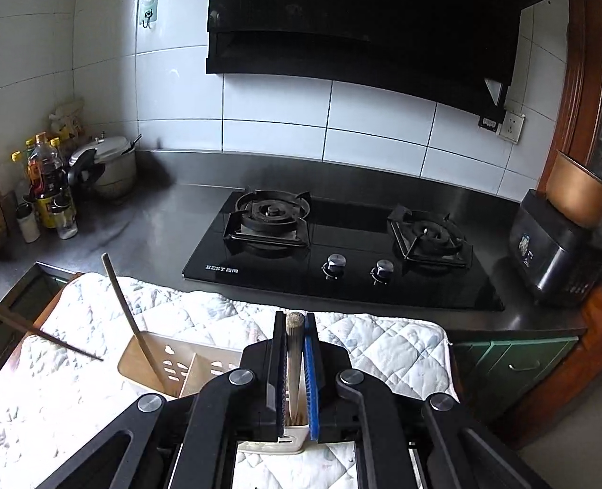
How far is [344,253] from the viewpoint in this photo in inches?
27.62

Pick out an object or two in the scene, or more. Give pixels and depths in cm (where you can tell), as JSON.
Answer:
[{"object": "leaning dark chopstick", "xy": [130, 315], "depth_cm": 24.7}, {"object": "black appliance", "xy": [552, 253]}, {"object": "white holder", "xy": [291, 443], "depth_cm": 27.0}, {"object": "black gas hob", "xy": [339, 239], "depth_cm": 74.9}, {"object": "pot", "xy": [109, 168], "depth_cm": 73.8}, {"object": "long dark stick", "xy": [10, 318]}]

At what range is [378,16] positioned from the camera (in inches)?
22.34

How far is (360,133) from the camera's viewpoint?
2.774ft

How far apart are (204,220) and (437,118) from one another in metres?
0.768

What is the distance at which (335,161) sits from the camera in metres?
0.905

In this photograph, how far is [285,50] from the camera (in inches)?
26.14

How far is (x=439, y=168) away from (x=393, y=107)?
10.09 inches

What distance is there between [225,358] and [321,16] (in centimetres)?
78.0

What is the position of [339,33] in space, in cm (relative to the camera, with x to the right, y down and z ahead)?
(10.6, -54.5, 60.9)

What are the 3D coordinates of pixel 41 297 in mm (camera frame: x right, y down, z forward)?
(-707, 143, 550)

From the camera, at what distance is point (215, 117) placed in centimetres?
84.7

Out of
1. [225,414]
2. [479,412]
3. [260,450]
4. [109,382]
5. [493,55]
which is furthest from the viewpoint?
[479,412]

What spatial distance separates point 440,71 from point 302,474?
932 mm

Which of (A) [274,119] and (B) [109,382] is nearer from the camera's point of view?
(B) [109,382]

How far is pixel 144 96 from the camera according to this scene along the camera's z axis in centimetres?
80.4

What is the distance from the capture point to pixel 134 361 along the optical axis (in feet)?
0.793
